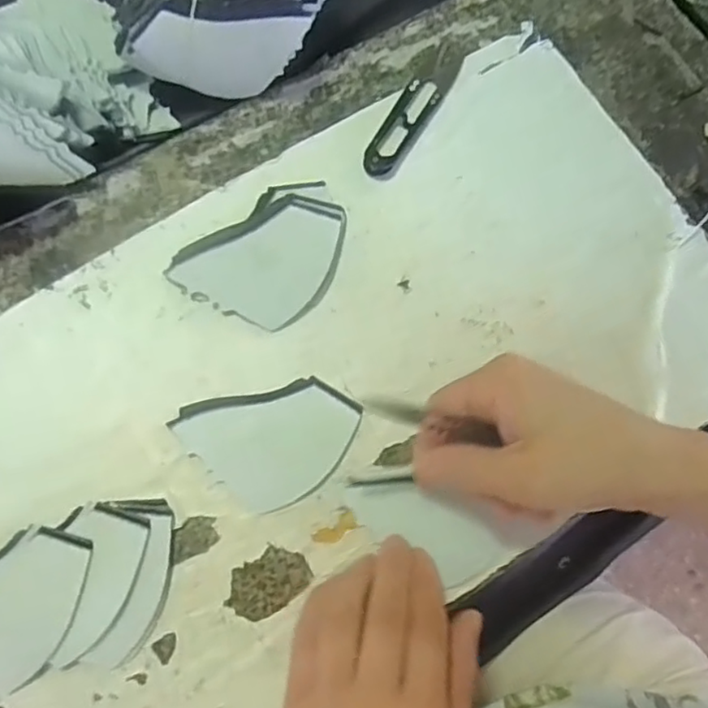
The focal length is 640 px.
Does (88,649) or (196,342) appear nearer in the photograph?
(88,649)

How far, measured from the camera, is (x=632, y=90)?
0.407 meters

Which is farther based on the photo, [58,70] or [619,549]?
[619,549]

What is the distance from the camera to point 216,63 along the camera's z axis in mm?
357

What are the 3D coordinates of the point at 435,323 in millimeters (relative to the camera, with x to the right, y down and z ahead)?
(45, -17, 357)

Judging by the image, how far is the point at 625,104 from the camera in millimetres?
404

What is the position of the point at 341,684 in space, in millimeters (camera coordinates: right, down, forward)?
(-5, 139, 271)

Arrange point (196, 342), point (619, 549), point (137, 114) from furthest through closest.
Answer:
point (619, 549), point (137, 114), point (196, 342)

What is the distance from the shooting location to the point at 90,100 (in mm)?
358

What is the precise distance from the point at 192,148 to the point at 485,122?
0.178 metres

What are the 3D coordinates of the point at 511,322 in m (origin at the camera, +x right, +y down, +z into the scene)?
(0.089, -0.018, 0.363)

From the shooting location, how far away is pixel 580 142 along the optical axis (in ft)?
1.297

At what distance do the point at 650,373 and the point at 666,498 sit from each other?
10.4 cm

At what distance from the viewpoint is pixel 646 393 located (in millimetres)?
353

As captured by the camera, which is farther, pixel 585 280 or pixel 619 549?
pixel 619 549

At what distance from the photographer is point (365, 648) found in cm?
27.6

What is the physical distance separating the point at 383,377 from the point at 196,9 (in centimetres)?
21.8

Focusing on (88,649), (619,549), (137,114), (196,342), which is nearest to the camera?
(88,649)

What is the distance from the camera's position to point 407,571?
0.991ft

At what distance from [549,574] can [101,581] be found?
30.3 cm

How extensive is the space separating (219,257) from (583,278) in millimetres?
209

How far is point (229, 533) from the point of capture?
12.77 inches

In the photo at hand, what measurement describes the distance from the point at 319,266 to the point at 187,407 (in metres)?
0.103
